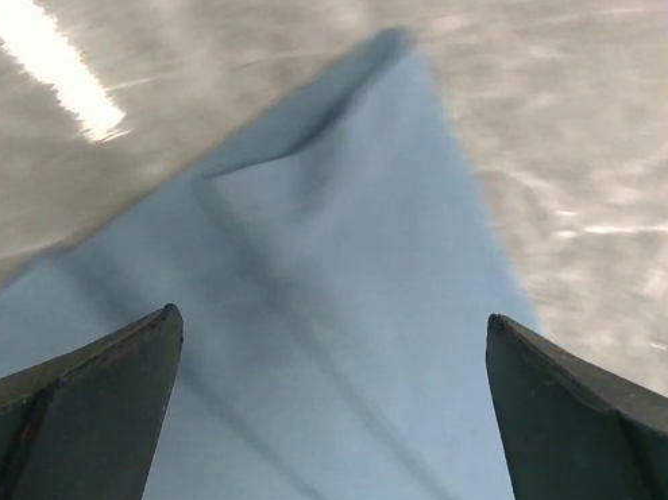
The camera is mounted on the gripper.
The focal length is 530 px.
**What's the straight-line gap from fingertip to the grey-blue cloth at [332, 267]?**
around 12.1cm

